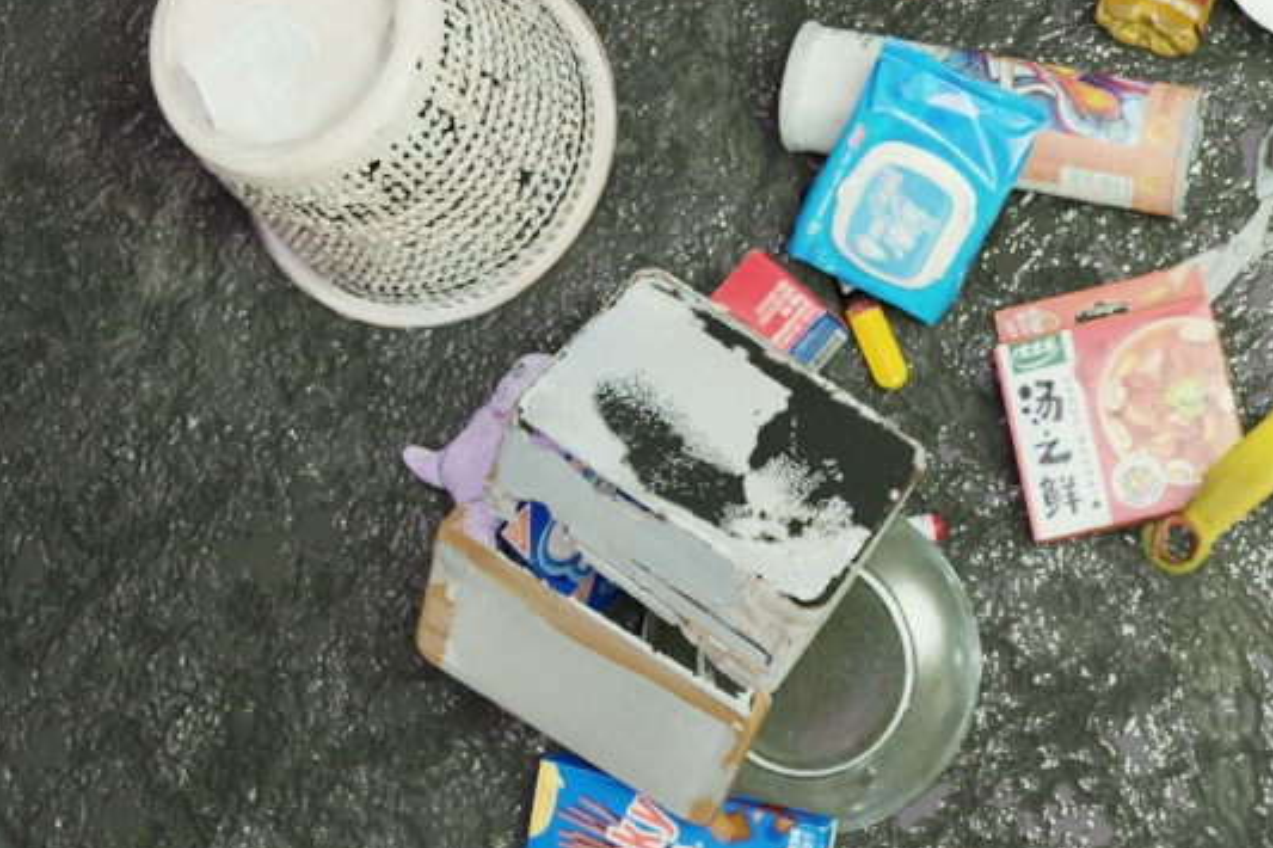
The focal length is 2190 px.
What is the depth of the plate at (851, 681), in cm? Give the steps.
Opposite edges: (933, 518), (736, 795)
Physical span across the line of sight ~ 17.4 cm
Apparent span = sqrt((933 - 736)**2 + (795 - 518)**2) = 340 px
Depth = focal length * physical span / apparent span = 2190 * 17.4 / 340 = 112.1 cm
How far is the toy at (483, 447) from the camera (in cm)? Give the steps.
Opposite edges: (552, 355), (427, 486)
Physical span across the line of sight ~ 9.8 cm
Apparent span = sqrt((552 - 427)**2 + (486 - 355)**2) = 181 px
Depth = focal length * physical span / apparent span = 2190 * 9.8 / 181 = 118.6 cm
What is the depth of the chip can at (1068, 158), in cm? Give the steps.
Opposite edges: (780, 81), (1197, 153)
Physical span across the line of sight ~ 22.2 cm
Apparent span = sqrt((1197 - 780)**2 + (153 - 81)**2) = 423 px
Depth = focal length * physical span / apparent span = 2190 * 22.2 / 423 = 114.9 cm
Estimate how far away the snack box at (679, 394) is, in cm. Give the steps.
Opposite edges: (557, 352), (859, 553)
Physical span across the line of sight ~ 19.1 cm
Apparent span = sqrt((859 - 557)**2 + (553 - 352)**2) = 363 px
Depth = focal length * physical span / apparent span = 2190 * 19.1 / 363 = 115.2 cm
